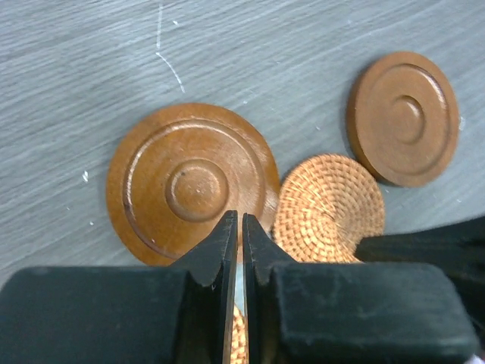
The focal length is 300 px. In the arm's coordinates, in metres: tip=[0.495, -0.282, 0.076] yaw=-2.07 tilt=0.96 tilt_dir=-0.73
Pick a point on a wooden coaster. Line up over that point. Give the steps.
Wooden coaster: pixel (193, 182)
Where the gripper would land: (214, 211)
Offset right in the image ≈ -0.015 m
Offset up in the image ≈ 0.019 m
Image right, in the arm's axes = (cos(yaw), sin(yaw)) = (cos(-2.07), sin(-2.07)) = (-0.479, -0.878)
Image up, in the arm's axes = (-sin(yaw), cos(yaw)) = (0.878, -0.479)
Move = offset right × image right + offset up × image up = -0.015 × (-0.479, -0.878) + 0.019 × (0.878, -0.479) = (0.024, 0.004) m
Target = tip + move = (0.495, -0.282) + (0.024, 0.004) = (0.519, -0.278) m
Distance to move = √(0.024² + 0.004²) = 0.024 m
Already lined up (within 0.02 m)? 0.024 ≥ 0.02, so no
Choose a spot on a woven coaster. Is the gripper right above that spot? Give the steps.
Woven coaster: pixel (327, 208)
Where the gripper would land: (214, 211)
Offset right in the image ≈ 0.085 m
Offset up in the image ≈ 0.002 m
Image right, in the arm's axes = (cos(yaw), sin(yaw)) = (cos(-2.07), sin(-2.07)) = (-0.479, -0.878)
Image up, in the arm's axes = (-sin(yaw), cos(yaw)) = (0.878, -0.479)
Move = offset right × image right + offset up × image up = 0.085 × (-0.479, -0.878) + 0.002 × (0.878, -0.479) = (-0.039, -0.076) m
Target = tip + move = (0.495, -0.282) + (-0.039, -0.076) = (0.456, -0.358) m
Distance to move = √((-0.039)² + (-0.076)²) = 0.085 m
Lined up (within 0.02 m)? 0.085 ≥ 0.02, so no
